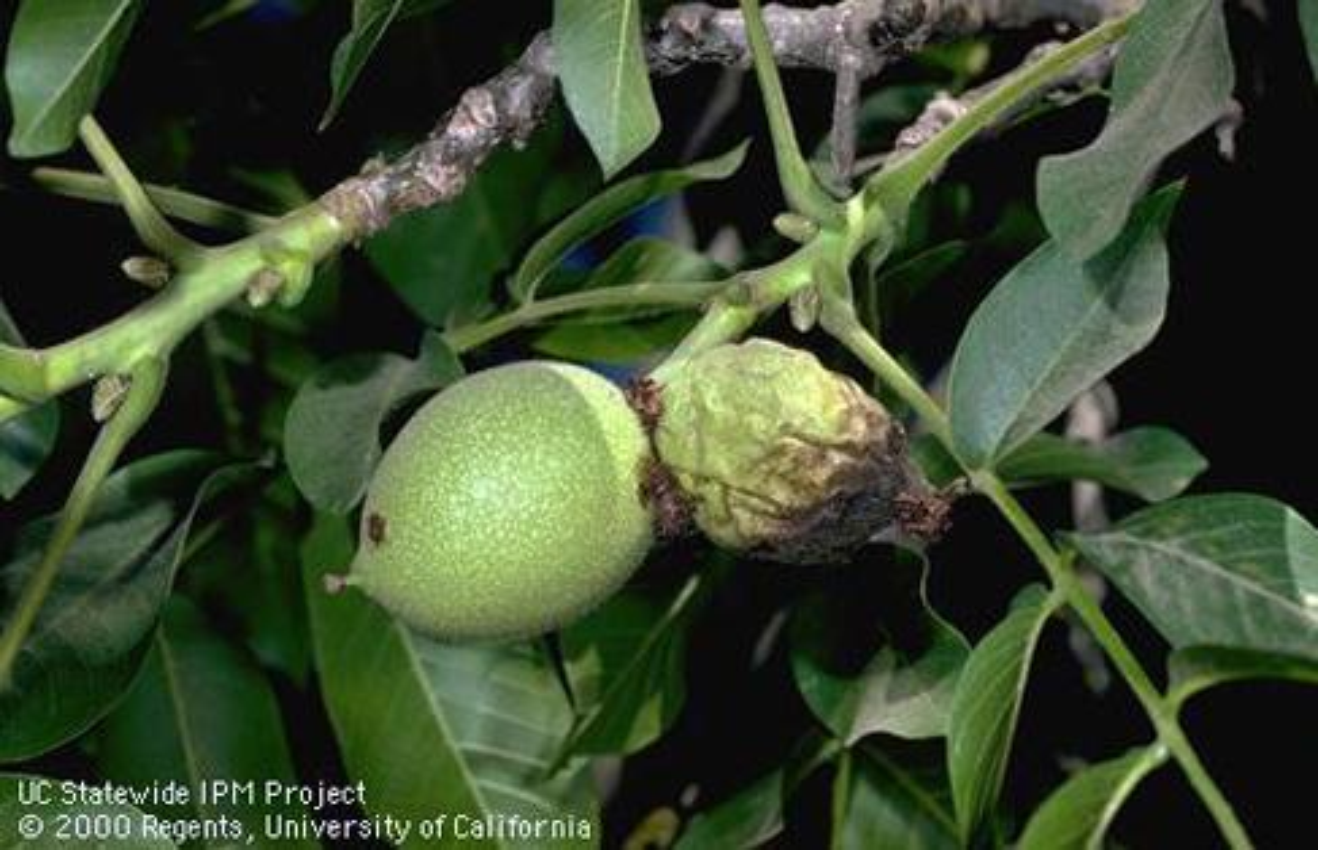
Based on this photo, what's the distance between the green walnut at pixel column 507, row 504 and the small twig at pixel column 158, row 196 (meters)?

roughly 0.079 m

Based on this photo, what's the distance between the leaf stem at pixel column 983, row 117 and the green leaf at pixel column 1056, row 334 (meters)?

roughly 0.039 m

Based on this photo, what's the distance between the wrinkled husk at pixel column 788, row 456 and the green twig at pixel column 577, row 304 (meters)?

roughly 0.065 m

